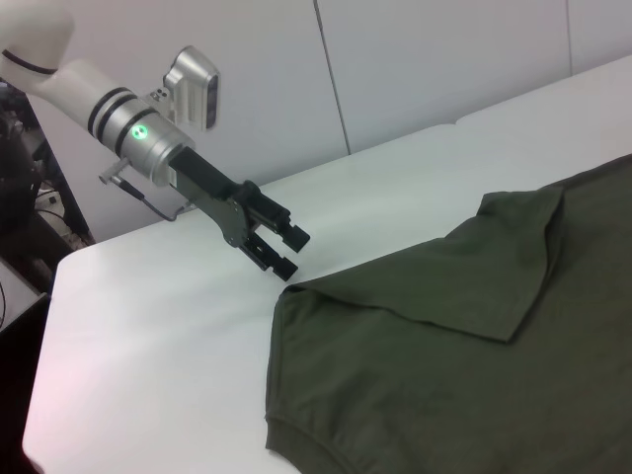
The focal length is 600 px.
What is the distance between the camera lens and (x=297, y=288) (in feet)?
1.893

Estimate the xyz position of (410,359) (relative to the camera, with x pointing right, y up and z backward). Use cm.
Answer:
(6.7, -9.1, -45.2)

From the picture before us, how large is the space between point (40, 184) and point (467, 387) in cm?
142.6

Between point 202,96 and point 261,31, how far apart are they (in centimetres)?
30.6

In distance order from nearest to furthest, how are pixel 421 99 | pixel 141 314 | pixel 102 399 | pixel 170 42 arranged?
pixel 102 399 < pixel 141 314 < pixel 170 42 < pixel 421 99

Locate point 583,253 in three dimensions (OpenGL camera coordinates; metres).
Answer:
(0.226, -0.013, -0.521)

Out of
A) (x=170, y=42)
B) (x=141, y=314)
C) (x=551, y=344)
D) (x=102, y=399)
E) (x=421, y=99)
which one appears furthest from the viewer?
(x=421, y=99)

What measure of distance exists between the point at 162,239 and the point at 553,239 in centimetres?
49.4

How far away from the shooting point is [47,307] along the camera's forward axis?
0.719 m

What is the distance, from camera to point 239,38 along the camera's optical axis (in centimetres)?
81.1

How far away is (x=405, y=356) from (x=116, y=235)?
0.573 m

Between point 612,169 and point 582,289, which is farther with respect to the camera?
point 612,169

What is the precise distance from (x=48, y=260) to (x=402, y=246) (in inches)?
62.45

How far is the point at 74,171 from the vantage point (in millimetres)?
835

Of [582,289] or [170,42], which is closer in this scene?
[582,289]

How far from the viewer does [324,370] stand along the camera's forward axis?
46.7 cm

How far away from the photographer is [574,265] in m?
0.508

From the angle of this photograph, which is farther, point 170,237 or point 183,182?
point 170,237

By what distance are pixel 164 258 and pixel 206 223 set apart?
91 millimetres

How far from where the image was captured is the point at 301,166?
91.6cm

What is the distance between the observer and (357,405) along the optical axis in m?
0.424

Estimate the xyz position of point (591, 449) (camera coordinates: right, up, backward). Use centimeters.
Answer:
(15.4, -12.1, -34.5)

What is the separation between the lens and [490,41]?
0.923 m
